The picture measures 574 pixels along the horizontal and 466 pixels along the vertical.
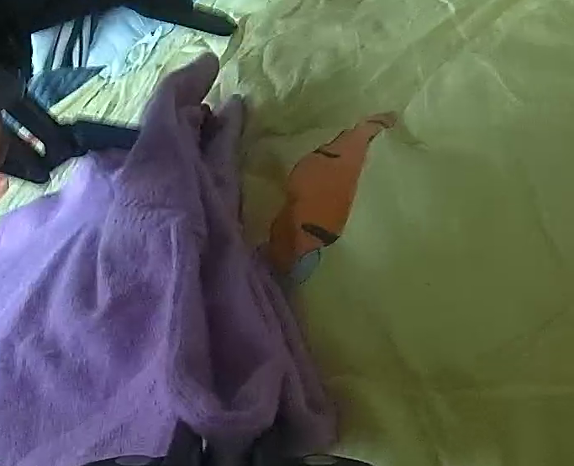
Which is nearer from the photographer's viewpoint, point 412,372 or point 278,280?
point 412,372

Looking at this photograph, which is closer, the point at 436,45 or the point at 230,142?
the point at 436,45

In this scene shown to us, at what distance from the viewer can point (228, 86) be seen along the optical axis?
39.4cm

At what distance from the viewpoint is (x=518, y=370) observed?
5.39 inches

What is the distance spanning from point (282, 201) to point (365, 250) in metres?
0.063

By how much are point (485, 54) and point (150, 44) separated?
0.476 metres

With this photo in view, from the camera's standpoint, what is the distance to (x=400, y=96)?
255 mm

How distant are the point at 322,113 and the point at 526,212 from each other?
13.7cm

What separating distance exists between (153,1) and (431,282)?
0.564ft

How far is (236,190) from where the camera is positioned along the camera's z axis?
0.277 m

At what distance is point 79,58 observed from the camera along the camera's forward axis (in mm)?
1954

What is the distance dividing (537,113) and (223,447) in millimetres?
145

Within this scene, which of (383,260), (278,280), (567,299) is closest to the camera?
(567,299)

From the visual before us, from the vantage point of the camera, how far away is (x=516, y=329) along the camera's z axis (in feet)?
0.476

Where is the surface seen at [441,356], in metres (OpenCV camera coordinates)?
(0.040, 0.031, 0.154)

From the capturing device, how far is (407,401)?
0.150 m

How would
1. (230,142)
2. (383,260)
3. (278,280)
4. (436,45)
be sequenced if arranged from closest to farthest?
(383,260) < (278,280) < (436,45) < (230,142)

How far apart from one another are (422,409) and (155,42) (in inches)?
22.36

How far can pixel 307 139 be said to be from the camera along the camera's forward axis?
27.6 centimetres

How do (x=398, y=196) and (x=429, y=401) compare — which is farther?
(x=398, y=196)

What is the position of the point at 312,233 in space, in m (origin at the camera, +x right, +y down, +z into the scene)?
(0.009, 0.000, 0.224)

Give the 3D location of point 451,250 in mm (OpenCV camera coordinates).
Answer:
(48, 5, 177)

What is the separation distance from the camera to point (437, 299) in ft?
0.551
